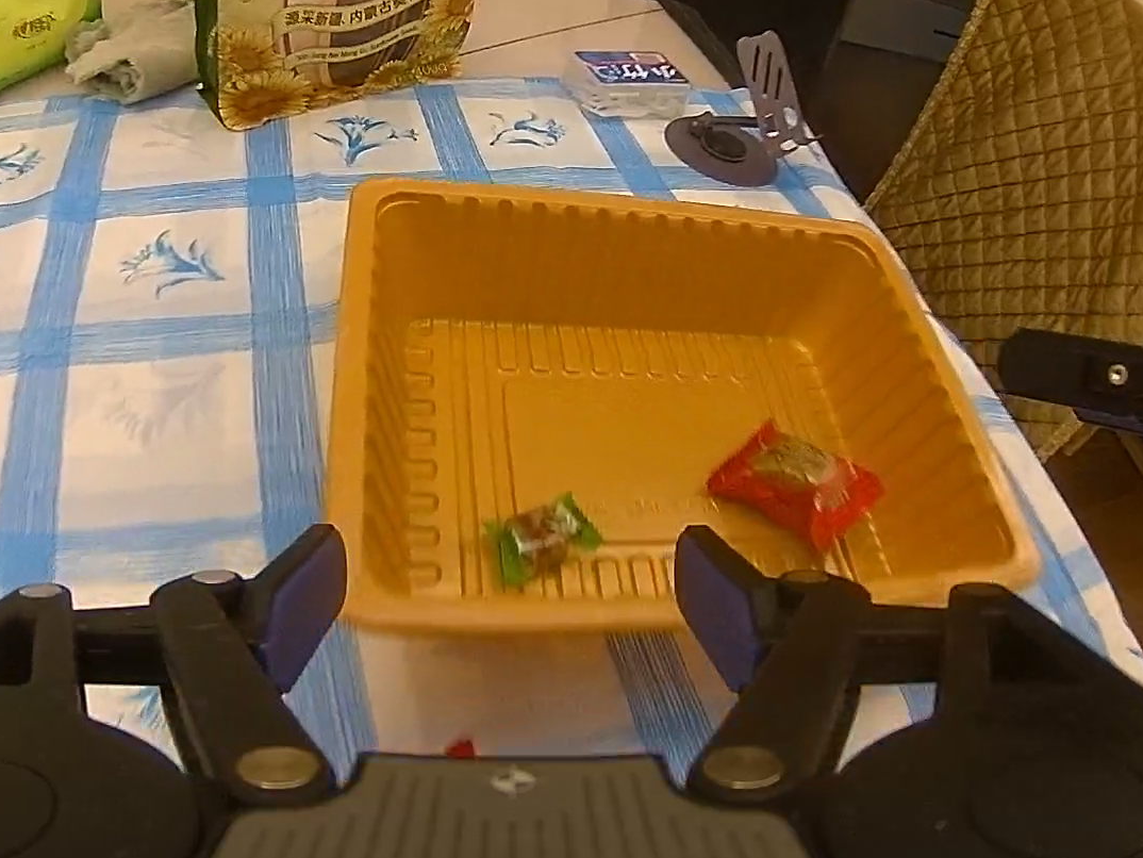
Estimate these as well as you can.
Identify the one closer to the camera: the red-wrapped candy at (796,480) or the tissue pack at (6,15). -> the red-wrapped candy
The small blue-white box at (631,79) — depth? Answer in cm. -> 54.9 cm
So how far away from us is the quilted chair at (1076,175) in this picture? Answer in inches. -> 26.6 in
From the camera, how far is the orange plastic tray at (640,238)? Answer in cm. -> 37.9 cm
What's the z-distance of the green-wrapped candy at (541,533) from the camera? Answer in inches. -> 11.8 in
